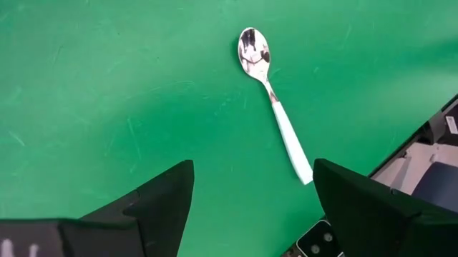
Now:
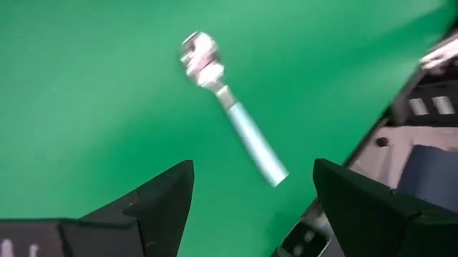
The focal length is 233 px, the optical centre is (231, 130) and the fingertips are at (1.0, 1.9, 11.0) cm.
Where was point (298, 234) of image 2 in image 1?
[316, 233]
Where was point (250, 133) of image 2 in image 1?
[285, 131]
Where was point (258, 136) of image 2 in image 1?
[292, 135]
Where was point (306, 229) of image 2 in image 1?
[327, 229]
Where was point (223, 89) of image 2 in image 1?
[268, 86]
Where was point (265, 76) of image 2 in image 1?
[311, 76]
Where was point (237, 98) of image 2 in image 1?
[277, 97]
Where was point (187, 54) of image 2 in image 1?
[241, 47]
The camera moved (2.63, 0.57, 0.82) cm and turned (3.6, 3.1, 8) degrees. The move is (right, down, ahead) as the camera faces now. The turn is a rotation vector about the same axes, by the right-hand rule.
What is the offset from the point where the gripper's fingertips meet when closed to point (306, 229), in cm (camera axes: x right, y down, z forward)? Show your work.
Match in image 1: (327, 229)
Lens distortion: small
With the camera's turn undone = (327, 229) rotated by (-3.6, -3.1, -8) degrees = (329, 231)
Parallax in x = 329 − 306 = 23 px
Pixels from centre = 329 − 231 = 98 px
Depth = (focal length × move right − pixels from centre × move ahead) ÷ parallax = (233 × 2.63 − 98 × 0.82) ÷ 23 = (612.79 − 80.36) ÷ 23 = 532.43 ÷ 23 = 23.1 cm
Right of the camera ≈ 7.6 cm
Down from the camera ≈ 10.0 cm
From the fingertips = (right, down, depth) − fingertips = (7.6, 10.0, 23.1) − (1.0, 1.9, 11.0) = (6.6, 8.1, 12.1) cm
Between the fingers? no
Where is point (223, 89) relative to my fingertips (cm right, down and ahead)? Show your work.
Match in image 1: (268, 86)
Lens distortion: small
With the camera's turn undone = (268, 86) rotated by (-3.6, -3.1, -8) degrees = (250, 97)
Parallax in x = 250 − 223 = 27 px
Pixels from centre = 250 − 231 = 19 px
Depth = (focal length × move right − pixels from centre × move ahead) ÷ parallax = (233 × 2.63 − 19 × 0.82) ÷ 27 = (612.79 − 15.58) ÷ 27 = 597.21 ÷ 27 = 22.1 cm
Right of the camera = (x − centre x) × depth ÷ focal length = (223 − 231) × 22.1 ÷ 233 = -0.8 cm
Down from the camera = (y − centre y) × depth ÷ focal length = (89 − 130) × 22.1 ÷ 233 = -3.9 cm
From the fingertips = (right, down, depth) − fingertips = (-0.8, -3.9, 22.1) − (1.0, 1.9, 11.0) = (-1.8, -5.8, 11.1) cm
Between the fingers? no
